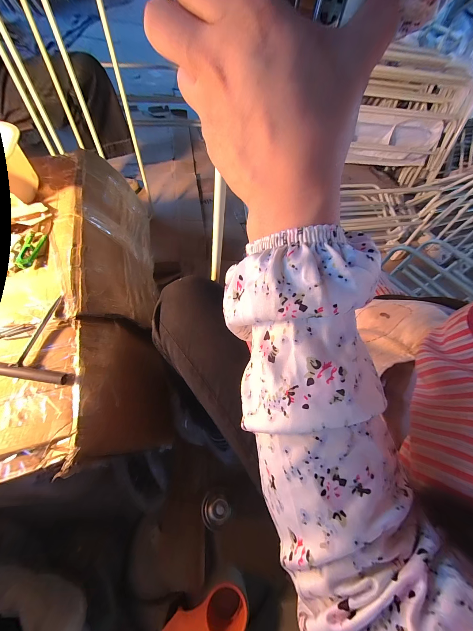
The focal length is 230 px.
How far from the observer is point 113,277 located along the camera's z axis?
38.3 cm

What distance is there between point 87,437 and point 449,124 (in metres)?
1.654

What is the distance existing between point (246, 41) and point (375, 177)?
5.221ft

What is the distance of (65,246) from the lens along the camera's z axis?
348mm

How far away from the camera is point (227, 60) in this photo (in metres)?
0.106

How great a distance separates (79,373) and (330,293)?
0.288m

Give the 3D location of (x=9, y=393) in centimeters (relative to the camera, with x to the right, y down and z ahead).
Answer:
(-24.7, 8.4, 25.1)

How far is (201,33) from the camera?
0.106 m

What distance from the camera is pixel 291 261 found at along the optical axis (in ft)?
0.340

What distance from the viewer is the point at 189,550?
1.637ft

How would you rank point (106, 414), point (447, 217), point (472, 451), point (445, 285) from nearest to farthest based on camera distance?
point (472, 451) → point (106, 414) → point (445, 285) → point (447, 217)

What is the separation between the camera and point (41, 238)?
0.354 m

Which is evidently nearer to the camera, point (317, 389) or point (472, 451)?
point (317, 389)

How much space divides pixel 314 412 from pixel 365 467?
0.035 m

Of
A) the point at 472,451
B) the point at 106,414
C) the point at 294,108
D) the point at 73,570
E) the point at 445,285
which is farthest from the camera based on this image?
the point at 445,285

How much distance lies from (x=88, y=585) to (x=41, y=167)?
768mm

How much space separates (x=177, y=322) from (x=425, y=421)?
25.7 cm

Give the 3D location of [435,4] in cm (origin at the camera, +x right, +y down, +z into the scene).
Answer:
(16.3, -25.4, 18.9)

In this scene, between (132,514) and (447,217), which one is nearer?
(132,514)

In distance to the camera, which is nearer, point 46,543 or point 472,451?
point 472,451

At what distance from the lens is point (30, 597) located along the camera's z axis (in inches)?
15.03

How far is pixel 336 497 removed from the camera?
3.92 inches

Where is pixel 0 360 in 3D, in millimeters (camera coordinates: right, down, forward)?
(-269, 52, 264)
